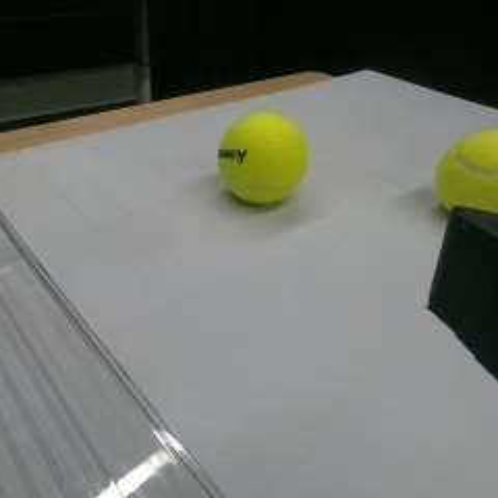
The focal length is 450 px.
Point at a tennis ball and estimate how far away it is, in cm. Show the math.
Location: (262, 150)
Opposite edges: (218, 157), (308, 157)
Apparent span = 308 - 218 = 90 px
Actual span ~ 6.4 cm
Depth = focal length * actual span / apparent span = 450 * 6.4 / 90 = 32.0 cm
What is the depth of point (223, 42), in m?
1.621
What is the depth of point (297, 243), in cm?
30.8
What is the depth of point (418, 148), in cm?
45.2
